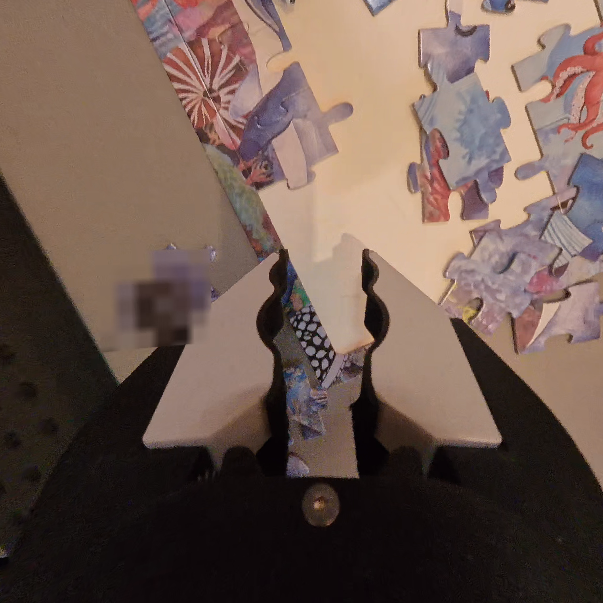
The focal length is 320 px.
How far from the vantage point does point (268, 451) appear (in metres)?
0.20

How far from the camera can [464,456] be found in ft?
0.20

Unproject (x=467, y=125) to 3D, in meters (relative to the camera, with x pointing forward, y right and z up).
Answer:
(0.151, 0.085, 0.089)

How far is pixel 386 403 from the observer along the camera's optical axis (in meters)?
0.07

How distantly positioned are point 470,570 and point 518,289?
0.16 m

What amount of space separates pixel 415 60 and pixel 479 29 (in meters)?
0.03

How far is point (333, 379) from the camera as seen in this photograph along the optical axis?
0.613ft

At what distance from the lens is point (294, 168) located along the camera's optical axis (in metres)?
0.16

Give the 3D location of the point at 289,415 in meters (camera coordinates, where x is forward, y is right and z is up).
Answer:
(0.194, -0.005, -0.066)

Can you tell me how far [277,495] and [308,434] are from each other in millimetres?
151

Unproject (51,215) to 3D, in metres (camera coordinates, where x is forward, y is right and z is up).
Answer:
(0.180, -0.132, 0.047)

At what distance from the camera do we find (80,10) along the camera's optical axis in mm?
157

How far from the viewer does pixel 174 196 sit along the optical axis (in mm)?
173

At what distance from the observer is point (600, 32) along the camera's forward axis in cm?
13.8

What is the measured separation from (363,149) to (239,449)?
0.15 m

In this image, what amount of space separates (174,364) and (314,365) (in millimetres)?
113

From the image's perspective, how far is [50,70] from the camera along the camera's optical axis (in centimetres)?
16.4
